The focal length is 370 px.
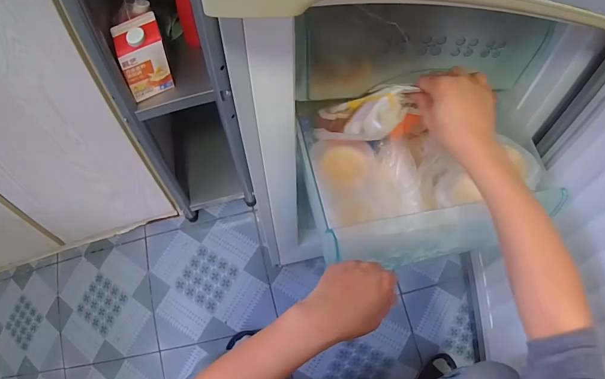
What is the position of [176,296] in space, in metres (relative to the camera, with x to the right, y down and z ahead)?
(-0.304, 0.244, 0.817)

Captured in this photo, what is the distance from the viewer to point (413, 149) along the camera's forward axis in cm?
50.9

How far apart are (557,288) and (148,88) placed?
605 millimetres

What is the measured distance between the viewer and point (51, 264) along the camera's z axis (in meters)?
0.84

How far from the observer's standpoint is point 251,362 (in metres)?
0.30

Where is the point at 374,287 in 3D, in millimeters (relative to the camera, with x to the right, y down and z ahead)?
(70, 94, 345)

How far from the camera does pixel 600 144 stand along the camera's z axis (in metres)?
0.37

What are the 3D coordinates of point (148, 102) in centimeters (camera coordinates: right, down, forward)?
(-25.5, -15.3, 56.9)

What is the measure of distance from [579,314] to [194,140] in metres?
0.90

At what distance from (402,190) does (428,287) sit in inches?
17.64

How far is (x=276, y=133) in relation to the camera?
1.460 ft

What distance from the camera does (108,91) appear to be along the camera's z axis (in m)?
0.50

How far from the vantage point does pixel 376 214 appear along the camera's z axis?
482mm

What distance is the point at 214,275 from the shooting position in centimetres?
84.7

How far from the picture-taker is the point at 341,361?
75.1 cm
